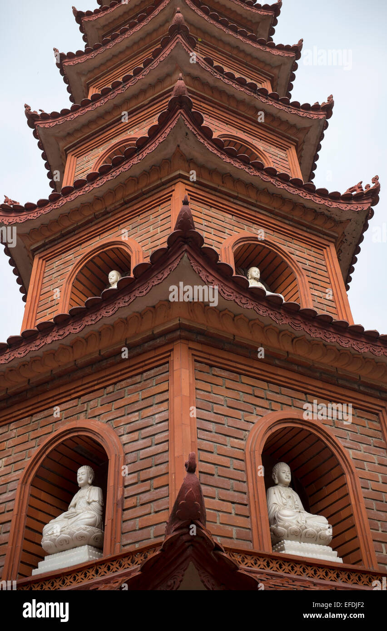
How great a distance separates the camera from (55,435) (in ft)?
28.9

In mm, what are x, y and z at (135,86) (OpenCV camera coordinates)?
(-1322, -5190, 14414)

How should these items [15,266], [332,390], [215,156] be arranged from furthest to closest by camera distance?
[15,266]
[215,156]
[332,390]

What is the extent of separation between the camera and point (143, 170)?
11.8 metres

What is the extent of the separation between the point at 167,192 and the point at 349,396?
4.90 meters

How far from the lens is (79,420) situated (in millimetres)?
8750

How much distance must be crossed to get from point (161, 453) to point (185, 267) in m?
2.32

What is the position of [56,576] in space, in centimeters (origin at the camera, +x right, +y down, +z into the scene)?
(-158, 302, 736)

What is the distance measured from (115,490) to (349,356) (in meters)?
3.96

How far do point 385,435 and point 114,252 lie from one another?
19.3 ft

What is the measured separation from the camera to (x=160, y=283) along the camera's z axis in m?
8.21

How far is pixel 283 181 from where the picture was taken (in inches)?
488

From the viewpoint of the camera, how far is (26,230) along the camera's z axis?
42.5 ft

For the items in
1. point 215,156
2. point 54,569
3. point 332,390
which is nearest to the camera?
point 54,569

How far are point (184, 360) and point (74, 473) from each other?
2.56m

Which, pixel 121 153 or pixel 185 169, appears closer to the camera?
pixel 185 169

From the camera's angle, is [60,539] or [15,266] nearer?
[60,539]

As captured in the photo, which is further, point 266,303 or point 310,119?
point 310,119

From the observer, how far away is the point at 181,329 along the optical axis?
859cm

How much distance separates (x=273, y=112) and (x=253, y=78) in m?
2.52

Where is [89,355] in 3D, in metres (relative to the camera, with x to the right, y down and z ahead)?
(-1.50, 0.58, 9.18)

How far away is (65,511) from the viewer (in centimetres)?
910

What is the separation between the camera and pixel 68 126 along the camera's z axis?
15.4m
